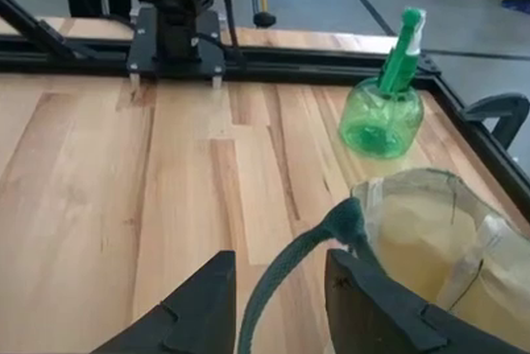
Operator: Which way should the end effector shift to line up with the green handle strap, left or right?
Robot: Right
Operator: In gripper-forward terms, how far away is the green handle strap from the tips?
Robot: ~9.9 centimetres
